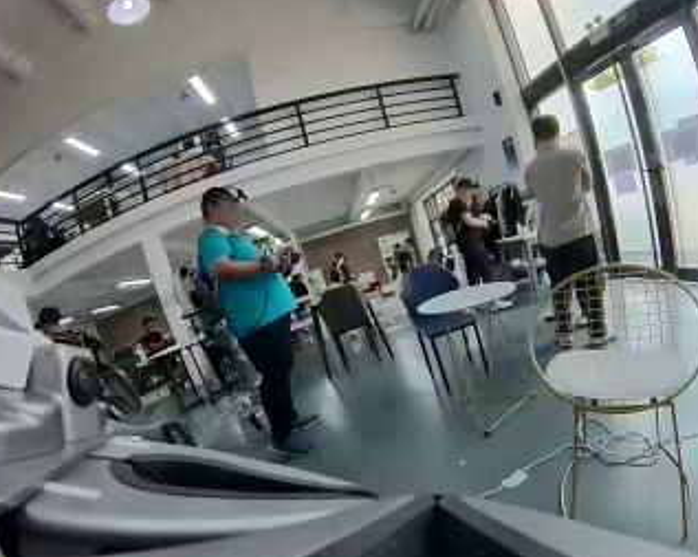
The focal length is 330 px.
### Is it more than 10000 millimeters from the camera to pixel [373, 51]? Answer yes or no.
No.

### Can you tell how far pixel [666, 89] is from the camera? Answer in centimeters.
196.5 centimeters.

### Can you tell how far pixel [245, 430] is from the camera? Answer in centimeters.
Roughly 256.8 centimeters.

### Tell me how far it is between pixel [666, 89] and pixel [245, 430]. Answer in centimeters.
Best guess: 470.0 centimeters.

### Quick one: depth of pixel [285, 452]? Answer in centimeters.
Pixel [285, 452] sits about 195.5 centimeters away.

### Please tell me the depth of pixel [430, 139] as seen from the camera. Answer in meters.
4.998 meters or so.

